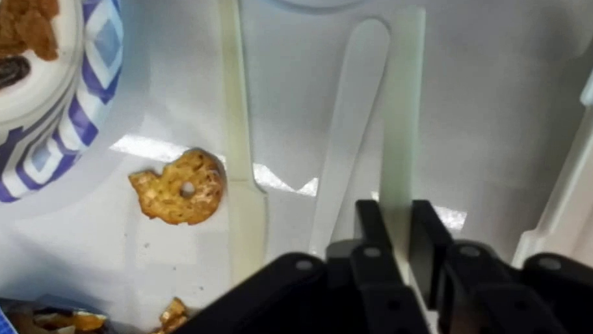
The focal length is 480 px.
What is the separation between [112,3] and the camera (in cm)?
16.5

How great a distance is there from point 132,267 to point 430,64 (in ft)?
0.547

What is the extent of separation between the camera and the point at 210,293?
23.5cm

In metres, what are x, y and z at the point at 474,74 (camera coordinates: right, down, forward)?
(0.076, -0.039, 0.204)

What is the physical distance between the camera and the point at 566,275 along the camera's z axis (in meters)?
0.112

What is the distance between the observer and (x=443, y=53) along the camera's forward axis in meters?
0.201

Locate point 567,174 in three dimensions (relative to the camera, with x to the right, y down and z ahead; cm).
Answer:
(12.3, 0.3, 21.5)

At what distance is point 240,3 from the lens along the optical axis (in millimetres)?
197

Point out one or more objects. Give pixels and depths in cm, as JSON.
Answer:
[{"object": "orange-brown crumbly snack", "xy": [168, 194], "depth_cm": 21.6}, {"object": "flat pale-yellow utensil", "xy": [239, 122], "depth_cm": 20.9}, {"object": "blue-patterned white bowl", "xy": [103, 43], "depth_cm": 16.7}, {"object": "slim white handle", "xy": [348, 127], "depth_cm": 21.1}]

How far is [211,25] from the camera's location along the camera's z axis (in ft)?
0.655

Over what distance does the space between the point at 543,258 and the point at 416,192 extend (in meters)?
0.100

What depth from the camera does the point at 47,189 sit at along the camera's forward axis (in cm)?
22.1

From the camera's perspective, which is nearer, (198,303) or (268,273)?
(268,273)

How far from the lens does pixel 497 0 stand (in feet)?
0.641

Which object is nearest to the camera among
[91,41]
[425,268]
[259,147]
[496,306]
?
[496,306]

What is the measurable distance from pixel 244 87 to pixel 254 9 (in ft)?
0.104

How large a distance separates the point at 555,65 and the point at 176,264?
19.3cm

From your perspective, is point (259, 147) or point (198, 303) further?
point (198, 303)
